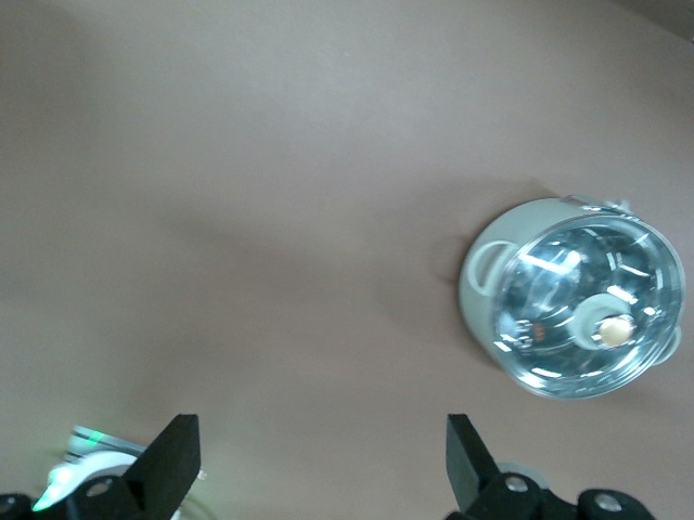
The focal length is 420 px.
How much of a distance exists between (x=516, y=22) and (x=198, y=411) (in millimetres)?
717

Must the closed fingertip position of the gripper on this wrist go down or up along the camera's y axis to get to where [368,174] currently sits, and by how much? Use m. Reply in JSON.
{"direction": "up", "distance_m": 0.186}

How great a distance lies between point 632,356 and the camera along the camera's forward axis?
1.766 ft

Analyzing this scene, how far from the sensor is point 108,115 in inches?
21.14

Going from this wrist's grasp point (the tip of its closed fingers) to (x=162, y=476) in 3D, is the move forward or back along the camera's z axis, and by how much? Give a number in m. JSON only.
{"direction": "back", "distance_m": 0.044}

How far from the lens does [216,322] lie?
619mm

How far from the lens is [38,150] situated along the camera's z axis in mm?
543

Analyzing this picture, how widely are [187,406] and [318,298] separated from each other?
0.892 ft

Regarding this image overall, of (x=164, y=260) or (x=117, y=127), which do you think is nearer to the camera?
(x=117, y=127)

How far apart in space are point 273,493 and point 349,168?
54.9cm

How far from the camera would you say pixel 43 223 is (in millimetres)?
567

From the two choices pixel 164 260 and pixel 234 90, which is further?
pixel 164 260

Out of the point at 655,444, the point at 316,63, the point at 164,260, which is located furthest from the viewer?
the point at 655,444

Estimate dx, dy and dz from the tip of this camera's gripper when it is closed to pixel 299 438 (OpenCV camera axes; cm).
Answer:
(-7.2, 22.0, 51.6)

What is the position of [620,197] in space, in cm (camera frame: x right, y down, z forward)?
(39.5, -9.8, 60.9)

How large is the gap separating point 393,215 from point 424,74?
18.9cm

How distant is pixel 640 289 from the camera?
1.775 feet

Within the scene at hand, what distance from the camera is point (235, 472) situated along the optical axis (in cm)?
69.0

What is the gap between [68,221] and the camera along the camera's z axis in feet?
1.865

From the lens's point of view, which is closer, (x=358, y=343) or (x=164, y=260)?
(x=164, y=260)

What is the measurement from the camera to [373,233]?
60.0cm

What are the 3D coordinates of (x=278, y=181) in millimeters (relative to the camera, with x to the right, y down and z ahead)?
(-98, -113, 572)

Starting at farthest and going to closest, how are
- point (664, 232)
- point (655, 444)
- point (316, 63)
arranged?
point (655, 444)
point (664, 232)
point (316, 63)

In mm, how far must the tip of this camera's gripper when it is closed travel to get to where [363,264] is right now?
453

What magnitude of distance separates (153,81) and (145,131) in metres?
0.063

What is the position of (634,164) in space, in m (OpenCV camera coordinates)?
(0.408, -0.144, 0.597)

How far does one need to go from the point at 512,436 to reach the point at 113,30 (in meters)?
0.832
